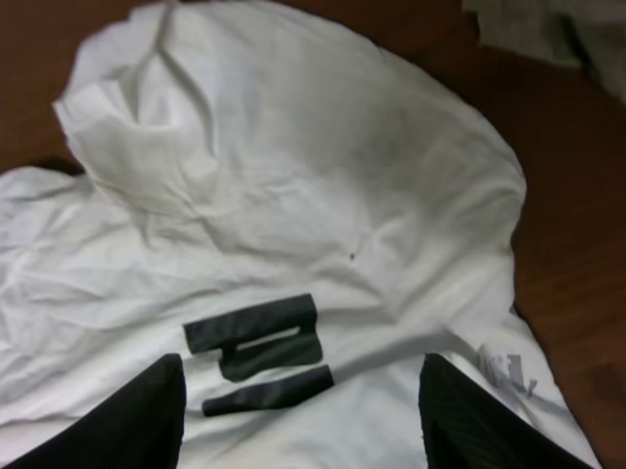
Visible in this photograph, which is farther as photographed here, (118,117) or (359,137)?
(118,117)

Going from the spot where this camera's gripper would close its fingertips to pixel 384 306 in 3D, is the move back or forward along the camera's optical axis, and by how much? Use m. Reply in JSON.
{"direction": "forward", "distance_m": 0.153}

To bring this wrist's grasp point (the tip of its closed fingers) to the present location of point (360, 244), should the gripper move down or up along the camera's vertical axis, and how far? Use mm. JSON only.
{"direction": "up", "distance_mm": 29}

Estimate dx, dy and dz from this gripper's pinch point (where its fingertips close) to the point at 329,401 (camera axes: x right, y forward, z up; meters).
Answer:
(0.012, 0.154, -0.064)

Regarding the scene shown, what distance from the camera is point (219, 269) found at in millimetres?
269

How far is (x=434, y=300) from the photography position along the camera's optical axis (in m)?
0.242

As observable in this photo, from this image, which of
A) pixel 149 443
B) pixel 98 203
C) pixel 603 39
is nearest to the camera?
pixel 149 443

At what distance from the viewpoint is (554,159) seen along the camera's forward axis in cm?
23.8

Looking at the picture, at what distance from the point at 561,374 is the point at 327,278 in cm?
13.6

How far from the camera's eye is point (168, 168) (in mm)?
282

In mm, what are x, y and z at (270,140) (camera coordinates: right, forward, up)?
(-27, 270, 60)

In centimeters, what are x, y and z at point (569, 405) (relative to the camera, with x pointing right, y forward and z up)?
(13.6, 22.6, -9.1)

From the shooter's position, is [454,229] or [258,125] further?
[258,125]

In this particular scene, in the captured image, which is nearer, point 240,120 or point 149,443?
point 149,443

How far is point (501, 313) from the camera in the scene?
0.773ft

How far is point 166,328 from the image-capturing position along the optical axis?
0.272 meters

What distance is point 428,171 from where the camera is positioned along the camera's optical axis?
251 millimetres

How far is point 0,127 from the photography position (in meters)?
0.314

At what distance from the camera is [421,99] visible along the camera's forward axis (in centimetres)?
25.5

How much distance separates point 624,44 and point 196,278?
0.260m

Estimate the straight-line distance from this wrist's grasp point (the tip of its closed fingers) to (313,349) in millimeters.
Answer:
162

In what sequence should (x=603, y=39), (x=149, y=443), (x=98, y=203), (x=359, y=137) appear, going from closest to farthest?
(x=149, y=443) < (x=603, y=39) < (x=359, y=137) < (x=98, y=203)

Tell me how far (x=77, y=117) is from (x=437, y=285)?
0.272 m

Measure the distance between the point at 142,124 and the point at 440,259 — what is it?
21.6cm

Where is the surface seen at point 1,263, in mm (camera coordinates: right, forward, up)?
(-228, 301, -21)

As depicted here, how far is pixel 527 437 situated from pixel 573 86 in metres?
0.241

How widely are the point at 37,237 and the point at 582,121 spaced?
1.178 feet
